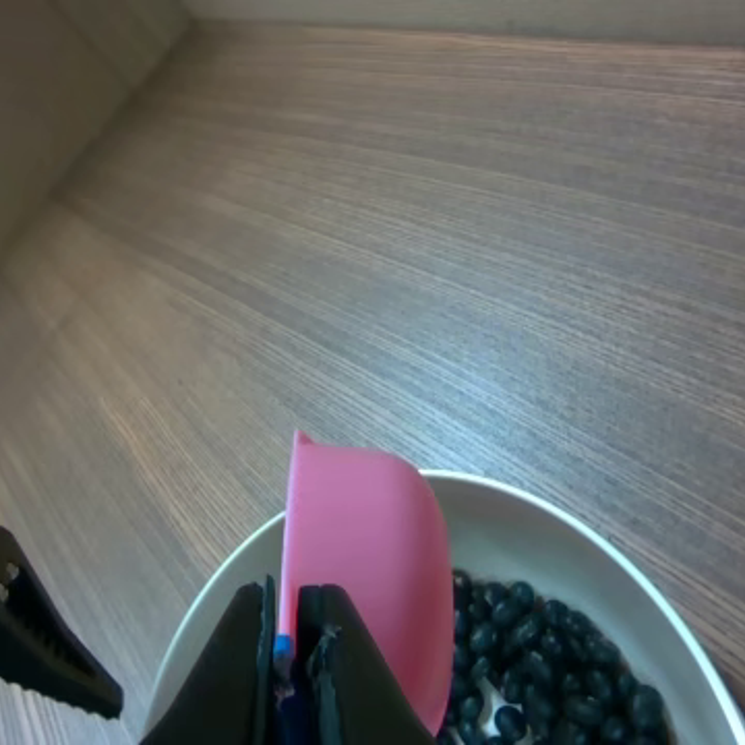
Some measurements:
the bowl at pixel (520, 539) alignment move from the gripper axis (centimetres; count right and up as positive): 7, -6
